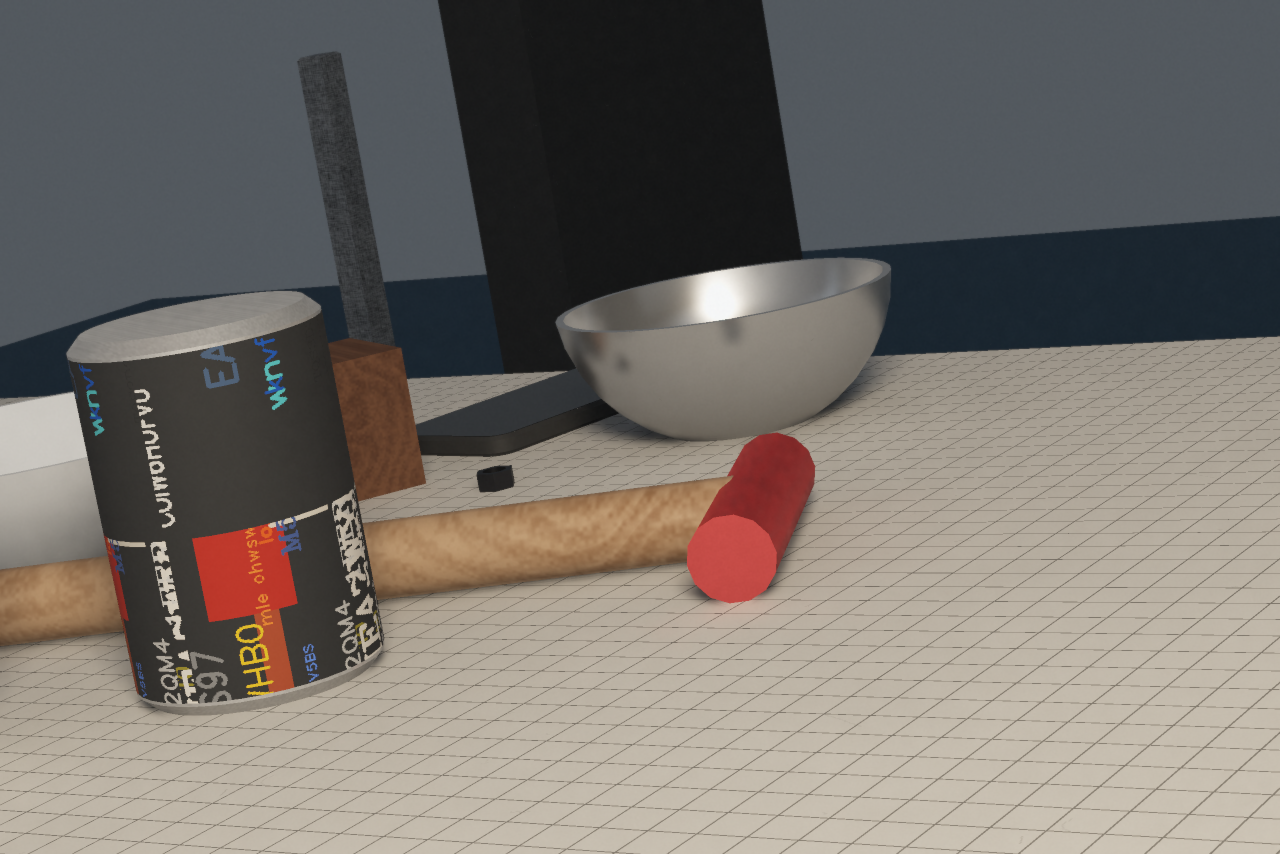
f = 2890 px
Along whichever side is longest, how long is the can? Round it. 5 inches end to end.
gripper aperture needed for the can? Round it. roughly 3 inches
